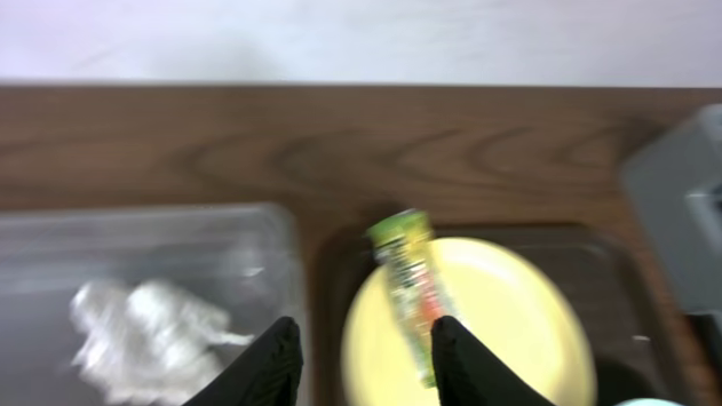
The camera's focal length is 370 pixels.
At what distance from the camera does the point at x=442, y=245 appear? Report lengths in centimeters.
31.6 cm
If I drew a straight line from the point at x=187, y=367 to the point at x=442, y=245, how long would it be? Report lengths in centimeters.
21.0 cm
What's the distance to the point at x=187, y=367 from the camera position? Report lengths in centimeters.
24.3 cm
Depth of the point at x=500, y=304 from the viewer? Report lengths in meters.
0.313 m
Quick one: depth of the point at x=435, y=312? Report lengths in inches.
11.4 in
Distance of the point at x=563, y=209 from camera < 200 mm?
No
